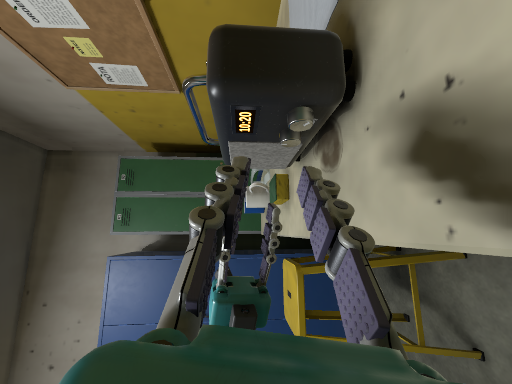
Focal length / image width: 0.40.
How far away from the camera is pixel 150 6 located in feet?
2.56

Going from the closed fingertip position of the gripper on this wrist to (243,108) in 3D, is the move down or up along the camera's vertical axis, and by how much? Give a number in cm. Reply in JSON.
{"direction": "up", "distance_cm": 8.4}

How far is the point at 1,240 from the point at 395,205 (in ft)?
8.55

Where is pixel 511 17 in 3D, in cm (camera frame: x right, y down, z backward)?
(11.4, -7.8, -9.8)

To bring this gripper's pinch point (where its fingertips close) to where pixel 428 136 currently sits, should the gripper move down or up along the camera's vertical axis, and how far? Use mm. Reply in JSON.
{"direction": "up", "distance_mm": 32}

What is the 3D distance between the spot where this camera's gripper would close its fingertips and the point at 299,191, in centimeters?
2.2

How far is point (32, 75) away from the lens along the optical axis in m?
1.11

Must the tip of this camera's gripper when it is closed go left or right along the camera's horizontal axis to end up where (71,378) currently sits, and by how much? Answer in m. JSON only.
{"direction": "left", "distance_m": 0.041}

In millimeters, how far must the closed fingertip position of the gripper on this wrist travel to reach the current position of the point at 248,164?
24

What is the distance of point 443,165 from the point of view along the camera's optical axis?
0.13 meters

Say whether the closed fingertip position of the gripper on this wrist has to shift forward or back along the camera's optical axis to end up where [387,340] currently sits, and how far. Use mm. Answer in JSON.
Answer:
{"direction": "back", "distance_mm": 85}

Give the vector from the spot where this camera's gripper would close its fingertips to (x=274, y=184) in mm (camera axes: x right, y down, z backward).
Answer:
(32, -15, -388)

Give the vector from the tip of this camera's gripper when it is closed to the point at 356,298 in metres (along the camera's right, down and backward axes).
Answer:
(0.022, 0.040, 0.073)

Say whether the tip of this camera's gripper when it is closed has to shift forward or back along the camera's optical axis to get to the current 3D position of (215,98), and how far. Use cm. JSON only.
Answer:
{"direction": "forward", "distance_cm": 6.9}

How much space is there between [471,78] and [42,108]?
2.02 meters

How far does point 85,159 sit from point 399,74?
263.0cm

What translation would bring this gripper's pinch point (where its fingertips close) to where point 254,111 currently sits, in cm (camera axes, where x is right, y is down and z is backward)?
(-1.5, -8.2, -8.5)

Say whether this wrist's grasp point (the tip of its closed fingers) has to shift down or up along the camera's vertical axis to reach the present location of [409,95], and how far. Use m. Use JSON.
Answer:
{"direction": "up", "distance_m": 0.066}

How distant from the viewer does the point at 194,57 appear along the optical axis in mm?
1007

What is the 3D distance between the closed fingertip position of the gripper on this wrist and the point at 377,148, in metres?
0.11
